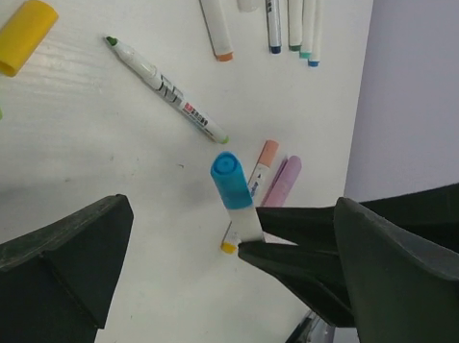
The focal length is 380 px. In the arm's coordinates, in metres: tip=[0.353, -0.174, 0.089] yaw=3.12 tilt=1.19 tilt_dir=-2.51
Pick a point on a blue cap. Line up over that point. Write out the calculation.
Blue cap: pixel (226, 170)
Where the gripper would land: (85, 171)
Offset right in the image ≈ 0.000 m
Offset up in the image ≈ 0.013 m
Image right, in the arm's axes = (cos(yaw), sin(yaw)) = (cos(3.12), sin(3.12)) = (-1.000, 0.022)
Image up, in the arm's axes = (-sin(yaw), cos(yaw)) = (-0.022, -1.000)
Move = offset right · image right + offset up · image up = 0.000 · (-1.000, 0.022) + 0.013 · (-0.022, -1.000) = (0.000, -0.013) m
New position = tip + move = (0.353, -0.174) + (0.000, -0.013) = (0.353, -0.187) m
Length of the move = √(0.000² + (-0.013)²) = 0.013 m
Lined up already (within 0.02 m)? 0.013 < 0.02, so yes
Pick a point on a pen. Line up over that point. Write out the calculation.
Pen: pixel (128, 55)
Where the gripper would land: (85, 171)
Offset right in the image ≈ 0.031 m
Offset up in the image ≈ 0.056 m
Image right, in the arm's axes = (cos(yaw), sin(yaw)) = (cos(3.12), sin(3.12)) = (-1.000, 0.022)
Image up, in the arm's axes = (-sin(yaw), cos(yaw)) = (-0.022, -1.000)
Move = offset right · image right + offset up · image up = 0.031 · (-1.000, 0.022) + 0.056 · (-0.022, -1.000) = (-0.032, -0.055) m
New position = tip + move = (0.353, -0.174) + (-0.032, -0.055) = (0.321, -0.229) m
Length of the move = √((-0.032)² + (-0.055)²) = 0.064 m
Lined up already (within 0.02 m)? 0.064 ≥ 0.02, so no
